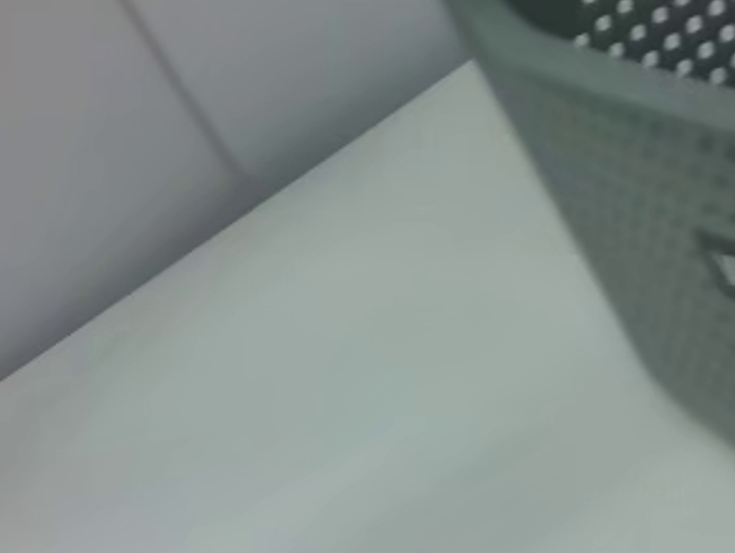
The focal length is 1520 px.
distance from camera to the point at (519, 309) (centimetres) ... 61
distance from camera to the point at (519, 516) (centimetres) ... 50
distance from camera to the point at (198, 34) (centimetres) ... 82
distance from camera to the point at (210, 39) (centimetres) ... 83
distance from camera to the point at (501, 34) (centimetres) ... 40
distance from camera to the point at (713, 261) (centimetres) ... 38
